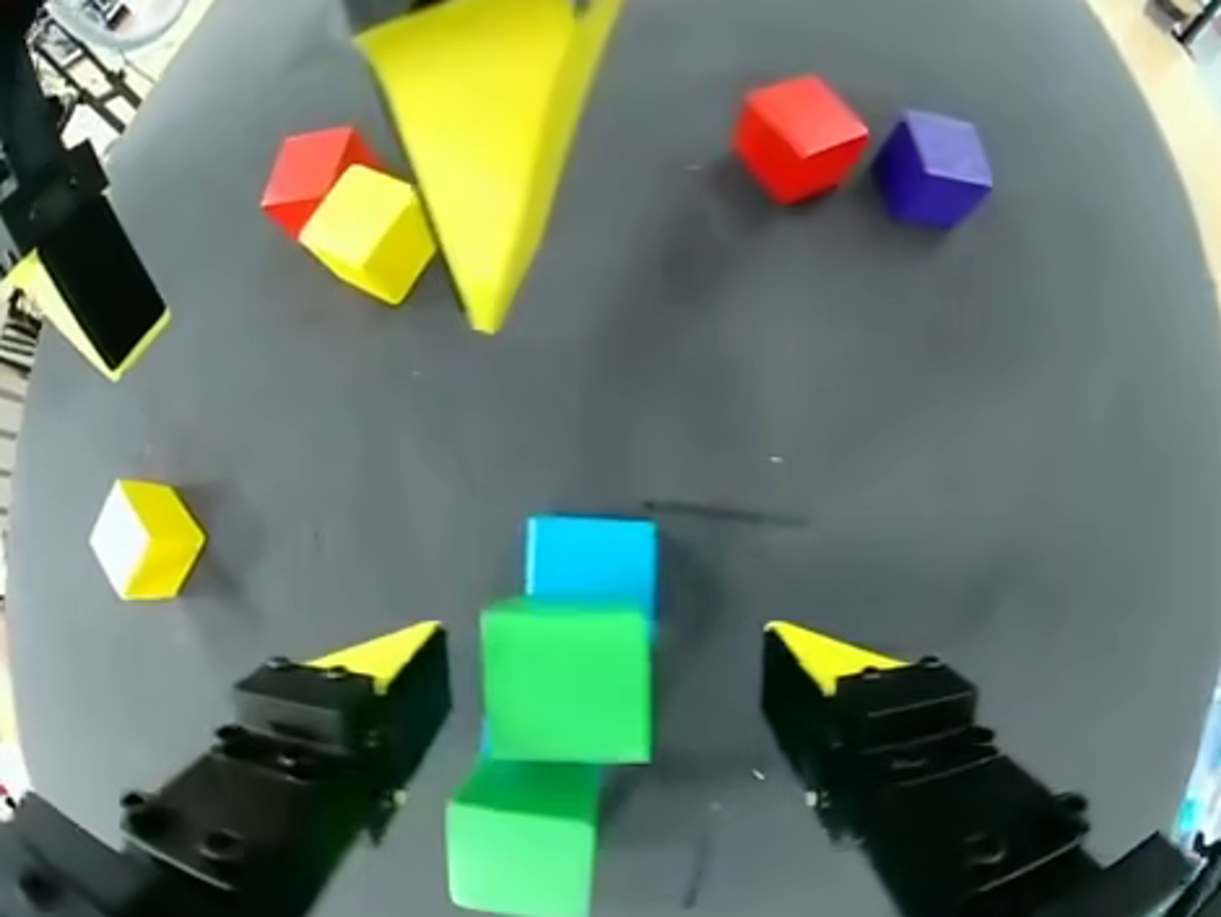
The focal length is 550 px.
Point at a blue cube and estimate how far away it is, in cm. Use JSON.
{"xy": [588, 559], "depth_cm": 12.5}
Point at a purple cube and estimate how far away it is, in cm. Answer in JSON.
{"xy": [933, 167], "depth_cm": 14.3}
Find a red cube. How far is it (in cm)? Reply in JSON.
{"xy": [801, 141], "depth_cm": 14.5}
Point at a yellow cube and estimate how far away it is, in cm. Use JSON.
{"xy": [367, 235], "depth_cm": 13.9}
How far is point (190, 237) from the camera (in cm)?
17.6
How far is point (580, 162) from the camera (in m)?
0.177
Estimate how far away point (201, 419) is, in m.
0.162
